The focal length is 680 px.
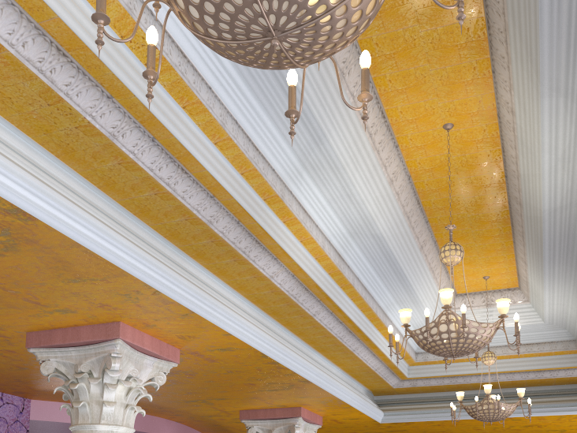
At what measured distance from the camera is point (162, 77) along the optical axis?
14.5 feet

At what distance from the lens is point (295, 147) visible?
18.8 ft

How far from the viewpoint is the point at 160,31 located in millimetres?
4282

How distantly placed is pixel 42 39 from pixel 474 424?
1006 cm

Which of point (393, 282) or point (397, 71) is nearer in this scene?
point (397, 71)

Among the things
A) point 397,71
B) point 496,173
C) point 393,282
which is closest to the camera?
point 397,71

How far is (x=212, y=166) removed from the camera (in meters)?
5.04

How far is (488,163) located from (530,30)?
239cm

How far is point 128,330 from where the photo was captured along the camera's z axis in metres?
6.05

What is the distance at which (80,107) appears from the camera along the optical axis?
164 inches

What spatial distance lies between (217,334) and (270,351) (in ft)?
3.00

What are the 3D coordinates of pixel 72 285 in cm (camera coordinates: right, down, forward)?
(-162, 50, 513)

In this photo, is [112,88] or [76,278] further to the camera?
[76,278]

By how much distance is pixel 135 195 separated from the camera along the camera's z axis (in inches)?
200

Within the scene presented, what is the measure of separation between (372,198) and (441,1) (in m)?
2.02

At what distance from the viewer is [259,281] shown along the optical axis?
6661 millimetres

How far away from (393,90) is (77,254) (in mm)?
2899

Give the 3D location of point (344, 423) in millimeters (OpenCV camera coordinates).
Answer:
(995, 3539, 11513)

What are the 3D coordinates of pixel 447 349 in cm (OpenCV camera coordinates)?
(130, 105, 545)

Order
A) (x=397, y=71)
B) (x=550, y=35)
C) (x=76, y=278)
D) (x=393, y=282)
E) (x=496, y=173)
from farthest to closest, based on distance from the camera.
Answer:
(x=393, y=282)
(x=496, y=173)
(x=397, y=71)
(x=76, y=278)
(x=550, y=35)

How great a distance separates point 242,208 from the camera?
18.0 feet

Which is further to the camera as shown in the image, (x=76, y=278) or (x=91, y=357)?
(x=91, y=357)

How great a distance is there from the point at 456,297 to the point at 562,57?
6045mm
